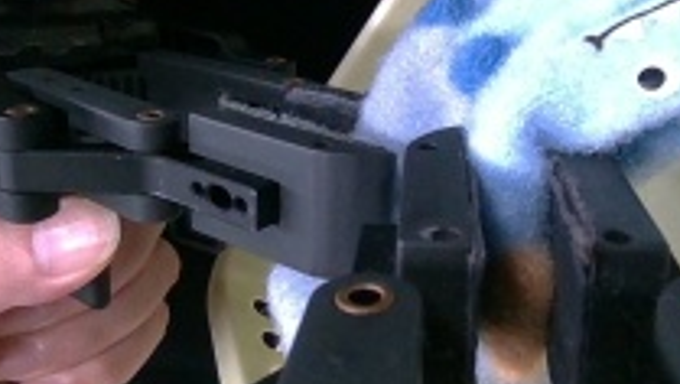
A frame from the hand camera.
[request] Which is nearer to the camera, would you say: pixel (248, 66) or pixel (518, 346)?
[reply] Pixel (518, 346).
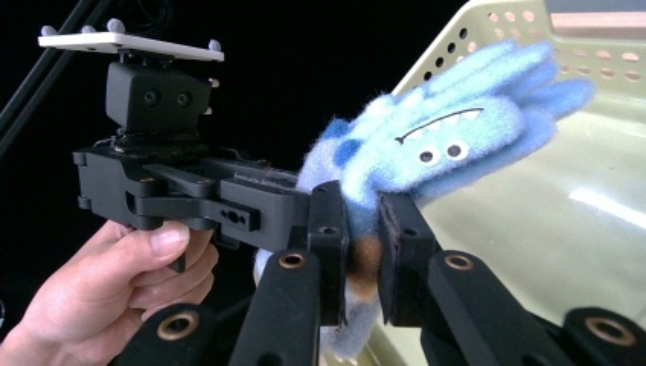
[request] Which is nearer to the camera, would you say: pixel (294, 276) or pixel (422, 147)?
[reply] Pixel (294, 276).
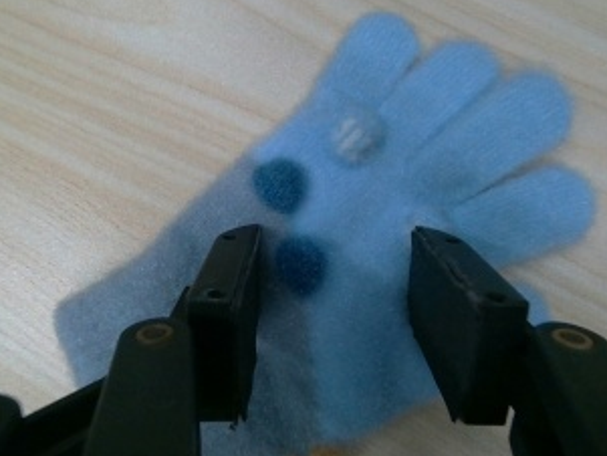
[request] Which is nearer to the camera, would you say: pixel (59, 91) or pixel (289, 303)?
[reply] Pixel (289, 303).
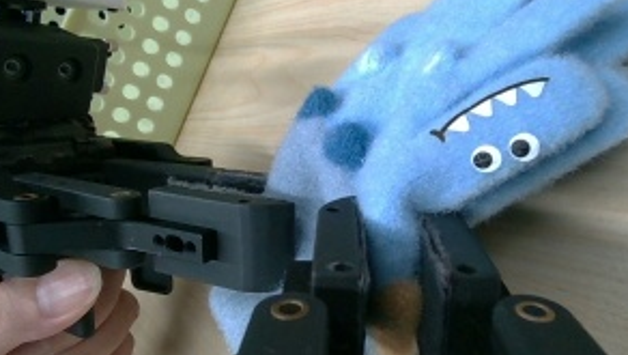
[request] Which is nearer to the camera, would you say: pixel (364, 87) or pixel (252, 24)?
[reply] Pixel (364, 87).
